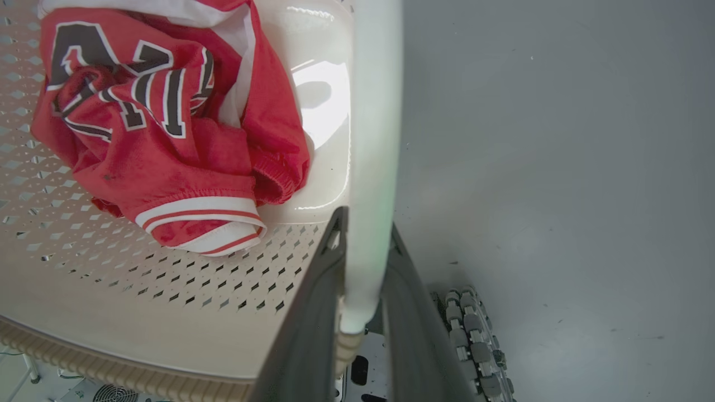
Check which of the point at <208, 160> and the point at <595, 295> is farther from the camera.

The point at <595, 295>

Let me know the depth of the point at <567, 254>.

Roughly 14.2 inches

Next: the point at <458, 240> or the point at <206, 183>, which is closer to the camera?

The point at <206, 183>

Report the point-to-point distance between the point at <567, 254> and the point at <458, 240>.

Roughly 5.6 inches

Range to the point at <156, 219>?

Roughly 7.4 inches

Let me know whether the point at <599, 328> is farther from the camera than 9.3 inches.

Yes

